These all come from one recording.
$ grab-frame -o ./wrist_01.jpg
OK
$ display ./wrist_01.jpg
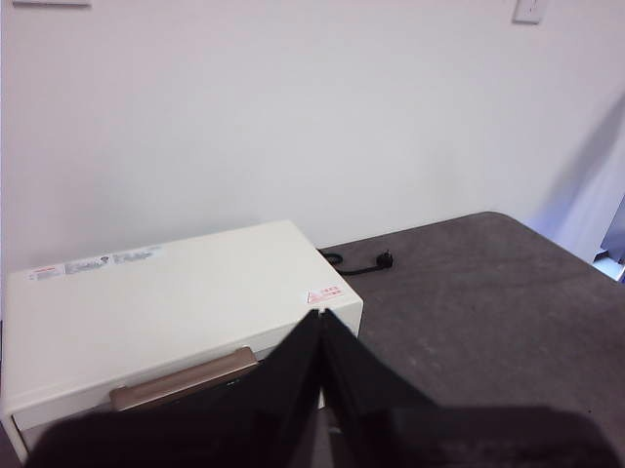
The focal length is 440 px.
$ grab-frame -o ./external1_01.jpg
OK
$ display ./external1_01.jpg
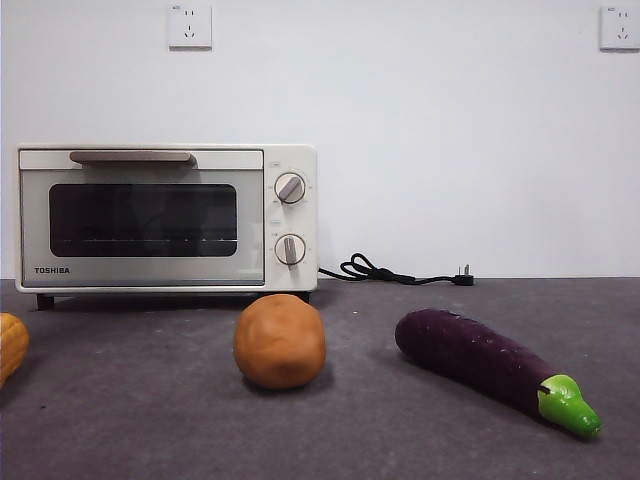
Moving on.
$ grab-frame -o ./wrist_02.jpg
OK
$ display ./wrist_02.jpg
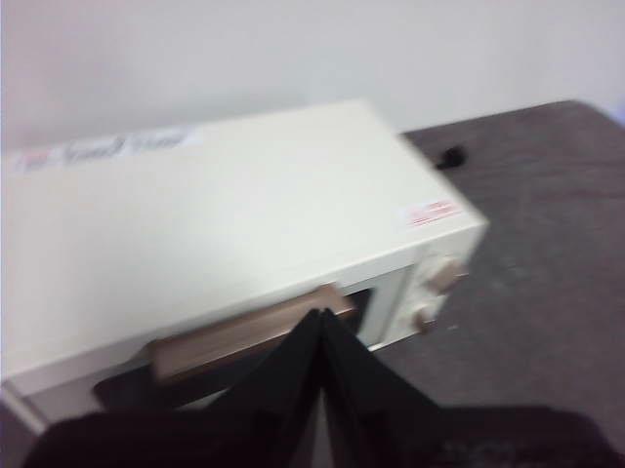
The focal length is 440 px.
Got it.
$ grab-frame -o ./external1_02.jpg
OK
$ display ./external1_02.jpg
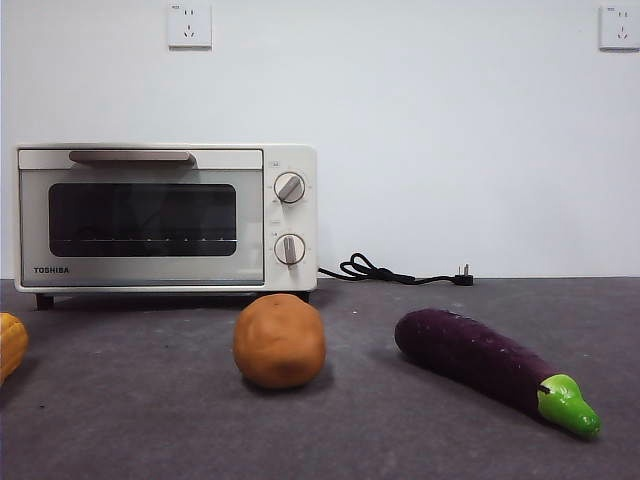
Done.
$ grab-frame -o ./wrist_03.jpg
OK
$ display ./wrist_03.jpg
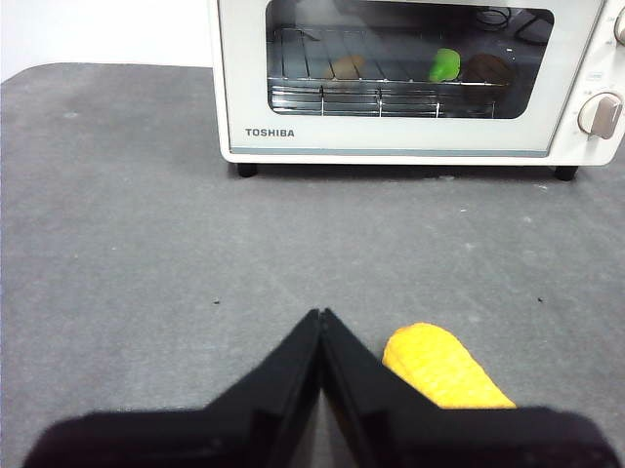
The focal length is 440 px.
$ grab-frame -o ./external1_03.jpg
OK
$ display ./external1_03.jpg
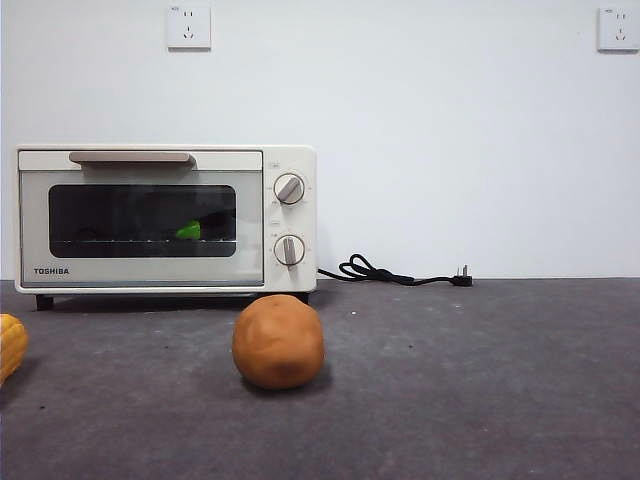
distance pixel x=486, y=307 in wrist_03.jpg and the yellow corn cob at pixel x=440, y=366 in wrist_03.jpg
108 mm
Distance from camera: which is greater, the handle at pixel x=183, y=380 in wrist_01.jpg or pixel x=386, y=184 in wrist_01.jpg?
pixel x=386, y=184 in wrist_01.jpg
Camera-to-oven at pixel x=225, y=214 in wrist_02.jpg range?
346 mm
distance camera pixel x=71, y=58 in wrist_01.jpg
587 mm
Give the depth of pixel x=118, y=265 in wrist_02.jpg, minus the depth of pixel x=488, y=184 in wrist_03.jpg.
-138 mm
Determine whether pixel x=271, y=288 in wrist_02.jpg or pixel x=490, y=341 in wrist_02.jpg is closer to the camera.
pixel x=271, y=288 in wrist_02.jpg
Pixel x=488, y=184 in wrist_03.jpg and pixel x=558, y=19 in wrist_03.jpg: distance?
152 mm
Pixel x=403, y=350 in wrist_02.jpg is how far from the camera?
518 mm
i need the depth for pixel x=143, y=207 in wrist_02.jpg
342 mm
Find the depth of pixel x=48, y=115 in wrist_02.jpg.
539 mm
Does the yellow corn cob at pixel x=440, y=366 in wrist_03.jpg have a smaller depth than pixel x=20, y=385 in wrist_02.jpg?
yep
